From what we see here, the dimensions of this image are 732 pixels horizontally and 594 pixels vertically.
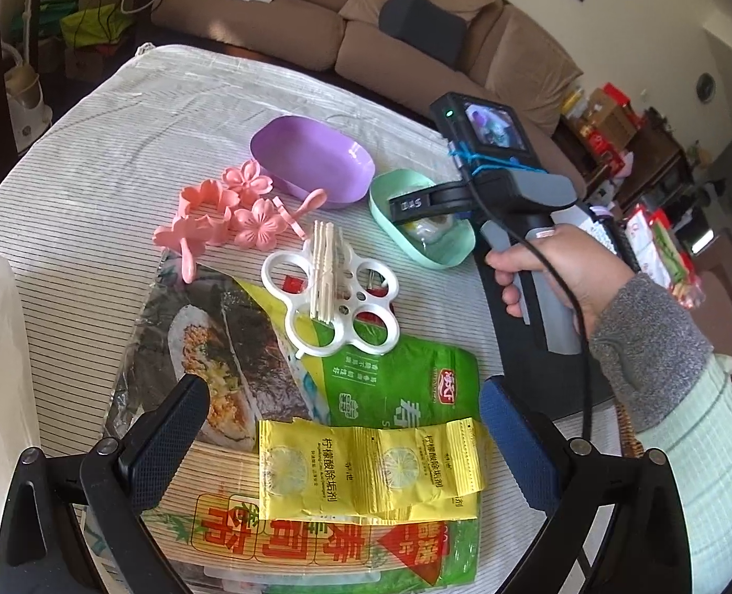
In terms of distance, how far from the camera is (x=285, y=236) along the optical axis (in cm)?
26.0

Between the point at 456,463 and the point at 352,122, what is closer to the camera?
the point at 456,463

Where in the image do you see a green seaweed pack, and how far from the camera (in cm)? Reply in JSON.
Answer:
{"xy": [398, 386], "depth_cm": 24.4}

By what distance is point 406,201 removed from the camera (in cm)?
26.2

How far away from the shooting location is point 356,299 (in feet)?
0.81

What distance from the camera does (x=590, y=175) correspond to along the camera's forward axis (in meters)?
1.22

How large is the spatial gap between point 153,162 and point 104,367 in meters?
0.19

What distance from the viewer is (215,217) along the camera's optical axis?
21.8cm

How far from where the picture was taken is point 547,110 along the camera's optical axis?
1266 mm

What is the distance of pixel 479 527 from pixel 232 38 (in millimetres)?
1107

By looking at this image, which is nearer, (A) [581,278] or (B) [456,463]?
(A) [581,278]

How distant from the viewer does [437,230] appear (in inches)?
12.80

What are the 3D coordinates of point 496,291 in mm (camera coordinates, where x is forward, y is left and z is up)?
(347, -148, 6)

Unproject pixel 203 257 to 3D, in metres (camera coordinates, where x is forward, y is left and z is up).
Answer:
(0.217, 0.120, 0.029)

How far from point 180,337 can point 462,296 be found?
0.27m

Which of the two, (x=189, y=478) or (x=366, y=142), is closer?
(x=189, y=478)

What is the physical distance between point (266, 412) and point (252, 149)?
230mm

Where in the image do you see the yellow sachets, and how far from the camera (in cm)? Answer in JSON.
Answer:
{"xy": [367, 470], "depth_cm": 18.0}

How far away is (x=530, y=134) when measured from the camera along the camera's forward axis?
1.11 m
